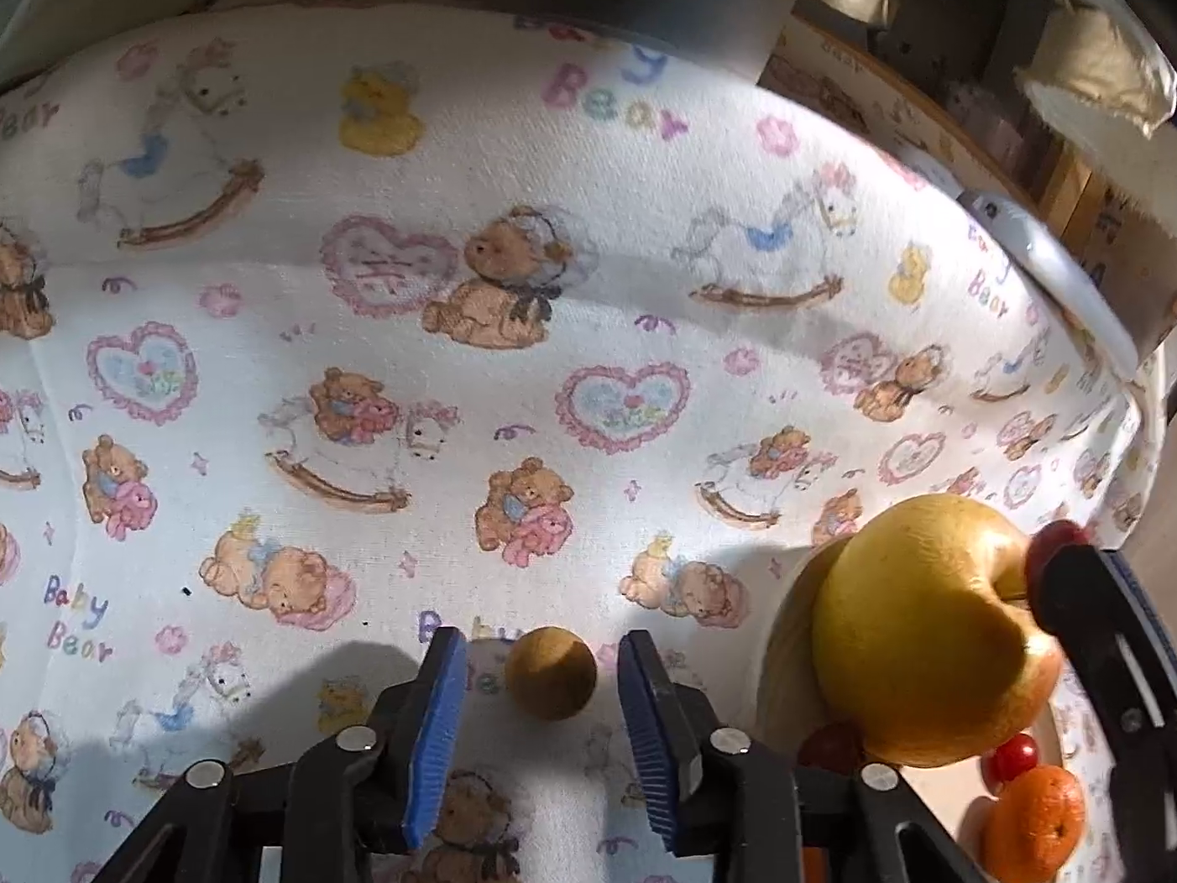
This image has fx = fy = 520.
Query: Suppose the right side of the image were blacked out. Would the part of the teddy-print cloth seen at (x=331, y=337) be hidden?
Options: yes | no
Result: no
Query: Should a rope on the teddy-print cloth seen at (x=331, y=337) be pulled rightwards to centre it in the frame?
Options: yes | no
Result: yes
